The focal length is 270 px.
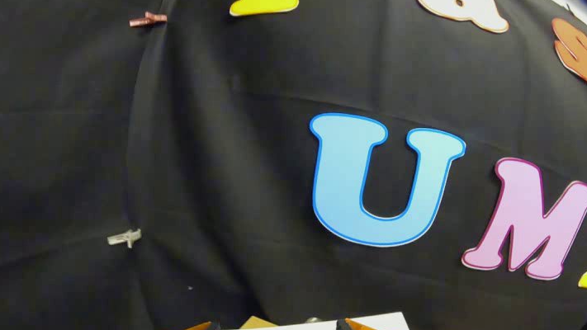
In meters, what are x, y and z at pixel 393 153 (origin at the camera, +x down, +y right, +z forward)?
(-0.032, 0.208, 0.526)

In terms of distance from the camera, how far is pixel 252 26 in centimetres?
59.2

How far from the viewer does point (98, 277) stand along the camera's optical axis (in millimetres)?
537

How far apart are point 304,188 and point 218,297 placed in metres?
0.47

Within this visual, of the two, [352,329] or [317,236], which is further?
[317,236]

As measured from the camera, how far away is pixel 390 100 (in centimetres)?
51.5

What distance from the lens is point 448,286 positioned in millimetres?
491

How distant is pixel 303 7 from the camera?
0.55m

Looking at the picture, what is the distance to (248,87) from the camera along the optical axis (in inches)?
24.17

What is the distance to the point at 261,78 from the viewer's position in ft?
1.97

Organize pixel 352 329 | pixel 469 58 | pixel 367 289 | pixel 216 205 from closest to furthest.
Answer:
pixel 352 329 → pixel 469 58 → pixel 367 289 → pixel 216 205

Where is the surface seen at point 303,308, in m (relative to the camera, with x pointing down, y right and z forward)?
(0.421, 0.032, 0.595)

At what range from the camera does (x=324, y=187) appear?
1.890ft

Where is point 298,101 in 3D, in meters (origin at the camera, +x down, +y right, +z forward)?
(-0.164, 0.012, 0.579)

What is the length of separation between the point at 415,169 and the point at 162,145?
644 millimetres

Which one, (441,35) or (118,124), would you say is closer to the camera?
(441,35)

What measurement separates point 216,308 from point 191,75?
792 mm

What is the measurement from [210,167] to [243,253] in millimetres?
267

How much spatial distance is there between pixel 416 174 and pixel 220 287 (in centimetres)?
63.2

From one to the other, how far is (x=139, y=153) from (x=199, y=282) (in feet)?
1.55

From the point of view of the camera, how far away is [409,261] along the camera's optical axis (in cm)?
52.2

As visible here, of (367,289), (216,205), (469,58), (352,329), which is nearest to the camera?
(352,329)

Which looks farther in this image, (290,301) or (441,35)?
(290,301)
